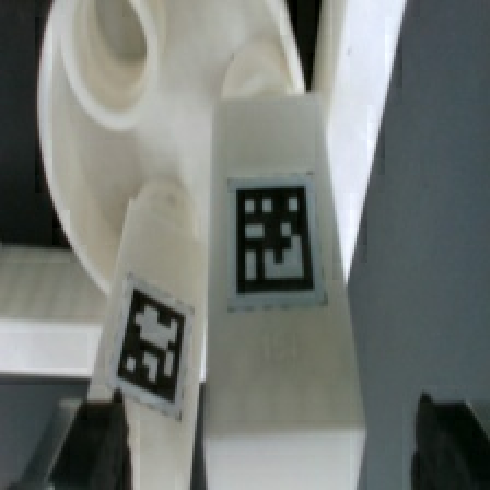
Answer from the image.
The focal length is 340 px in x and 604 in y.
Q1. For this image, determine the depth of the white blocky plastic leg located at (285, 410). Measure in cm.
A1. roughly 7.8 centimeters

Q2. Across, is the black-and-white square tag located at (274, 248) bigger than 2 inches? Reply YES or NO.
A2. NO

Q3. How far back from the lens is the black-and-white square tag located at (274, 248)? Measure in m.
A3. roughly 0.093 meters

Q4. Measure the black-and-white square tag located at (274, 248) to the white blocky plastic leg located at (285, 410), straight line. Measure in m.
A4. roughly 0.025 meters

